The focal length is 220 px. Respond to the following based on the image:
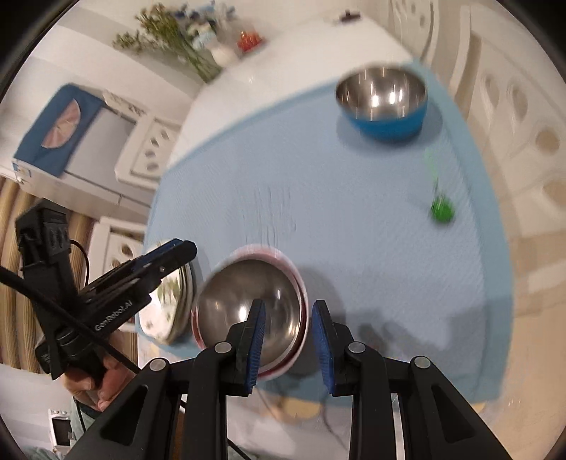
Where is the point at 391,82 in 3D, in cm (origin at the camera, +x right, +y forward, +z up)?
(14.2, 19.8, 22.4)

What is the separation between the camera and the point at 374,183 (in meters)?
0.24

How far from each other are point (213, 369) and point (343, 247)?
0.20m

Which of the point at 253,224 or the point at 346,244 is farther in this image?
the point at 253,224

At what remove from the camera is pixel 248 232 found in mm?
325

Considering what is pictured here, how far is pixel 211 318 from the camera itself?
0.21m

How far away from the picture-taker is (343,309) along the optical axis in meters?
0.22

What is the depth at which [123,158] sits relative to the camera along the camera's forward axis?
0.57m

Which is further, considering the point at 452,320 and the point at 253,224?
the point at 253,224

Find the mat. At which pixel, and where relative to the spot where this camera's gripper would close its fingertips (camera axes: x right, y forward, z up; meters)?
(365, 194), offset (0.095, 0.111, 0.103)

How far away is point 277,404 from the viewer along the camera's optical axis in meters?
0.24

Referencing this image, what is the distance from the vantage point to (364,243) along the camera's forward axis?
229 millimetres

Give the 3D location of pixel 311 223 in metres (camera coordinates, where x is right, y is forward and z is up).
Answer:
(0.034, 0.271, 0.035)

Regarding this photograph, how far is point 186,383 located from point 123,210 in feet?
4.27

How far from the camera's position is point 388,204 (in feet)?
0.73

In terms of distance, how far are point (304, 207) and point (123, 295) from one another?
23.2cm

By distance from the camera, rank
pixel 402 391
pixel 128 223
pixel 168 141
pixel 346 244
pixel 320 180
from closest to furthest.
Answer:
pixel 402 391, pixel 346 244, pixel 320 180, pixel 128 223, pixel 168 141

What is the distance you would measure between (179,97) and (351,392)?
3.547ft

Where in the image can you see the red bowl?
(247, 307)
